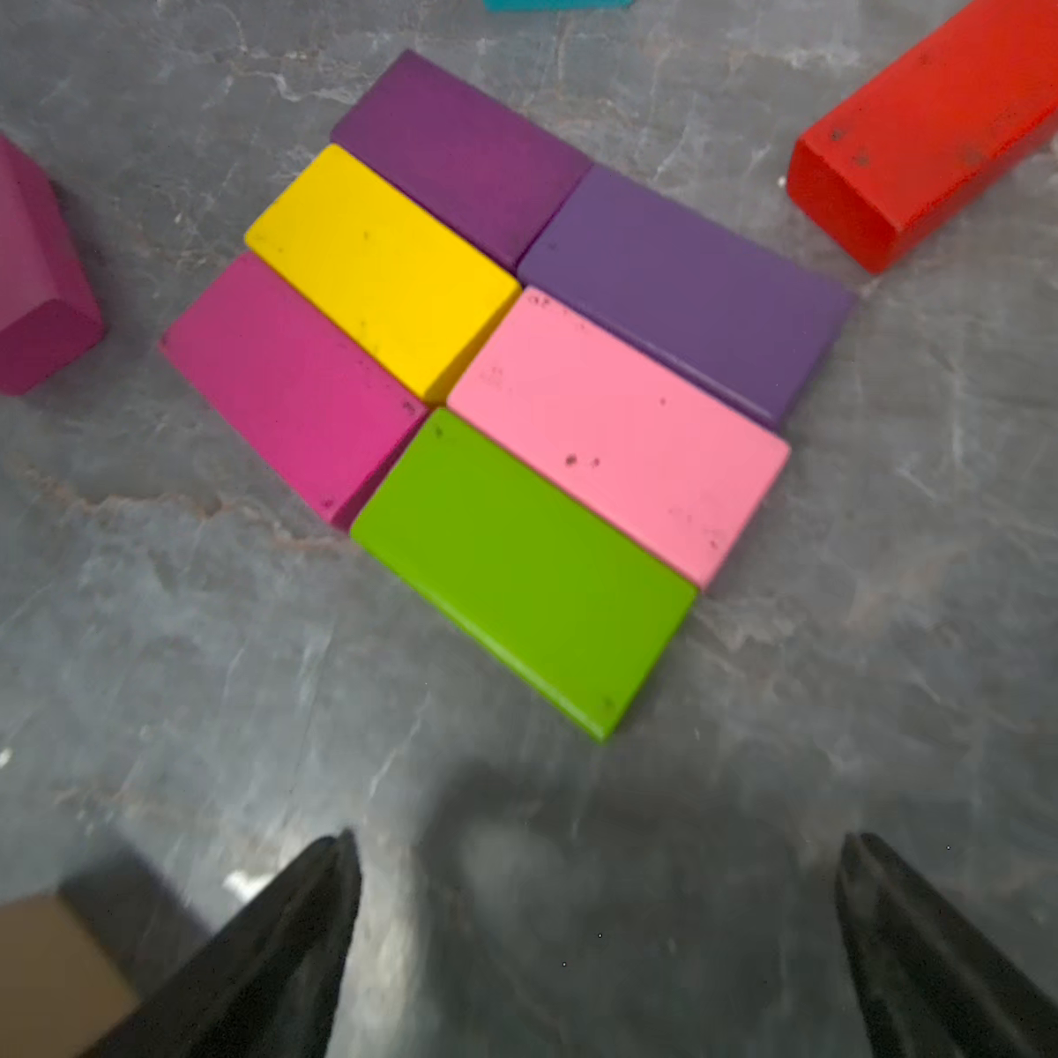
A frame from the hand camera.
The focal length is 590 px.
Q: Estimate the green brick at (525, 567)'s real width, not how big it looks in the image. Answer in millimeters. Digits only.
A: 29
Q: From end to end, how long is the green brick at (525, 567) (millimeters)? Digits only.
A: 59
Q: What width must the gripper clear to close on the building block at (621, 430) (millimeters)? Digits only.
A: 29
